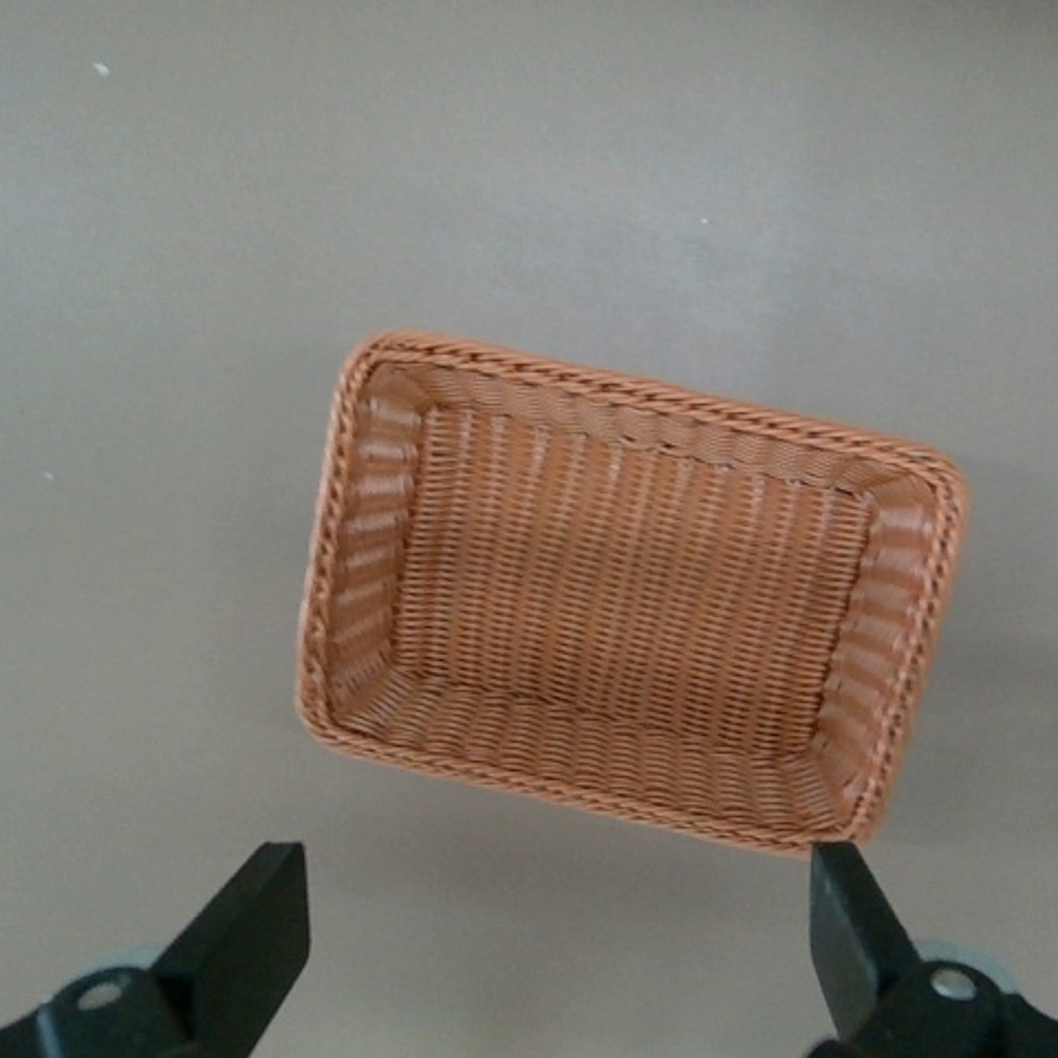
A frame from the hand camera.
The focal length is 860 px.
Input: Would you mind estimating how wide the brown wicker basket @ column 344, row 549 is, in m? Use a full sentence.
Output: The true width of the brown wicker basket @ column 344, row 549 is 0.243 meters.
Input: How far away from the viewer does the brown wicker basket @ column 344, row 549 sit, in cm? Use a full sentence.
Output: From where the picture was taken, the brown wicker basket @ column 344, row 549 is about 48.0 centimeters away.
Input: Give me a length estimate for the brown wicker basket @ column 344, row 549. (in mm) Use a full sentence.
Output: The span of the brown wicker basket @ column 344, row 549 along its longest direction is 344 millimeters.
